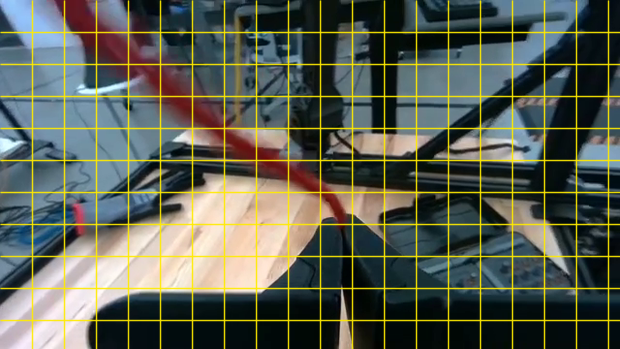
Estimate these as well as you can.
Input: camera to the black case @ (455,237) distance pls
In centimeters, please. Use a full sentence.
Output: Measured from the camera, the black case @ (455,237) is 42.7 cm away.
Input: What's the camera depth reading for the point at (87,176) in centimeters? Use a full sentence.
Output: Seen from the camera, the point at (87,176) lies at a depth of 221.4 cm.
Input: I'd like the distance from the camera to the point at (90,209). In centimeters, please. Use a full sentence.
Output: The range from the camera to the point at (90,209) is 51.9 cm.
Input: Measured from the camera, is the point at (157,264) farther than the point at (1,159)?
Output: No
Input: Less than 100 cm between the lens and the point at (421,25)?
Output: Yes
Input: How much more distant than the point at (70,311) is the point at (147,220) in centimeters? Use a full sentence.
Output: The point at (147,220) is more remote from the camera than the point at (70,311) by 13.3 cm.
